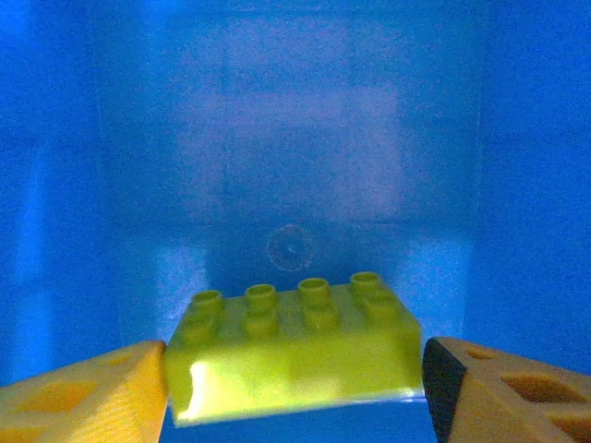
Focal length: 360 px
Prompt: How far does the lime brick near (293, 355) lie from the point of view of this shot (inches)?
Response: 3.4

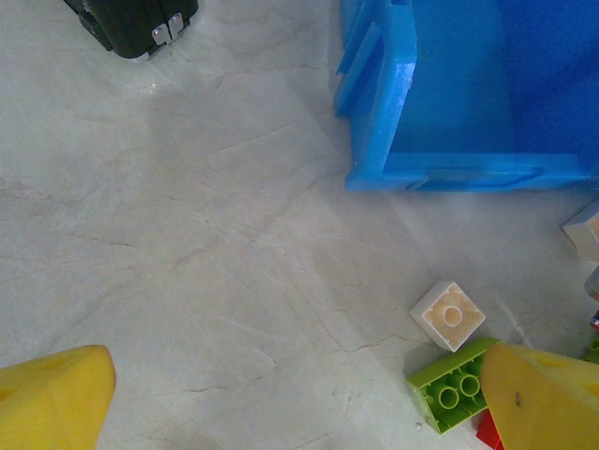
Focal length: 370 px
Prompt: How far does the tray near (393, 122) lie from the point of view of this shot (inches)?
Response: 6.8

